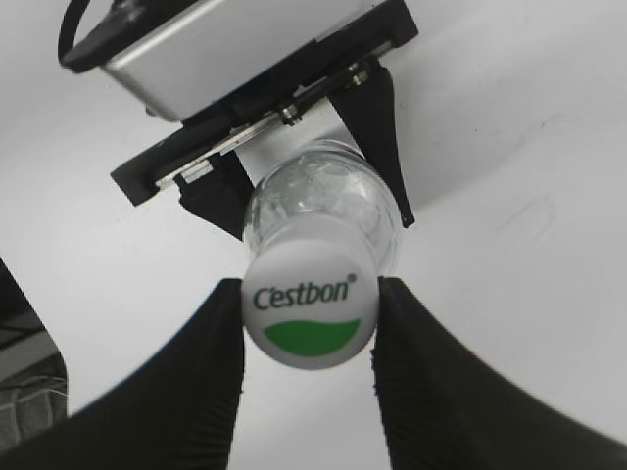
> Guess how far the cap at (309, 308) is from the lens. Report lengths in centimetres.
approx. 10.1 cm
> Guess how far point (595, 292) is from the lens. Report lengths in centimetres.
approx. 27.6 cm
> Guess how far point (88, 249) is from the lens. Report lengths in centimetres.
approx. 29.3 cm
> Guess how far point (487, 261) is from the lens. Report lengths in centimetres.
approx. 27.7 cm
